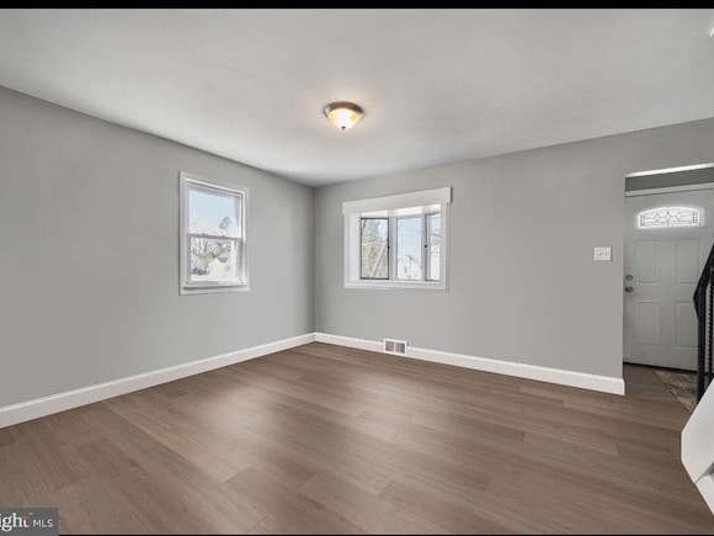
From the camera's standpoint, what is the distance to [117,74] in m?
2.01

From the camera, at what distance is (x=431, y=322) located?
370cm

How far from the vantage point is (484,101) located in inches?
88.5

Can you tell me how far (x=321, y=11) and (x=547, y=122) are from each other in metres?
2.04

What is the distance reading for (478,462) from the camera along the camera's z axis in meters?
1.70

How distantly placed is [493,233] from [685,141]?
1626 millimetres

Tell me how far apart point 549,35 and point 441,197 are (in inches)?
80.7

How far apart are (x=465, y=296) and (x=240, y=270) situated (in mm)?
2656

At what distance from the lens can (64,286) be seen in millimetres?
2476

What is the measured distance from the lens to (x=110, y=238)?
2713mm

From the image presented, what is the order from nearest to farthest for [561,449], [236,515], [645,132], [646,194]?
1. [236,515]
2. [561,449]
3. [645,132]
4. [646,194]

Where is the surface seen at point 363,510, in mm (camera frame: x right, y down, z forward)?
(33, 1064, 1363)

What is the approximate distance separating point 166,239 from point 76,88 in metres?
1.31

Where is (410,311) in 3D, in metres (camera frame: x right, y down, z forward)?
(0.68, 0.54, 3.87)

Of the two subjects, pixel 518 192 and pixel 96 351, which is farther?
pixel 518 192

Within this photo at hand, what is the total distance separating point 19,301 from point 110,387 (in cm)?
92

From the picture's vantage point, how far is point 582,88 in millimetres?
2045

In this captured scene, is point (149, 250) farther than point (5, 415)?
Yes

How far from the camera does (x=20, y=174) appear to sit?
2.28 meters

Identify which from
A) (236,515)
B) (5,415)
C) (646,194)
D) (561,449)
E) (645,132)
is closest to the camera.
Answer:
(236,515)

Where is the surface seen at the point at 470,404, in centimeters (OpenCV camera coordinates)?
(92, 110, 247)

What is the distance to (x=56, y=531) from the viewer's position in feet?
4.02

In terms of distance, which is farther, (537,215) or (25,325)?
(537,215)
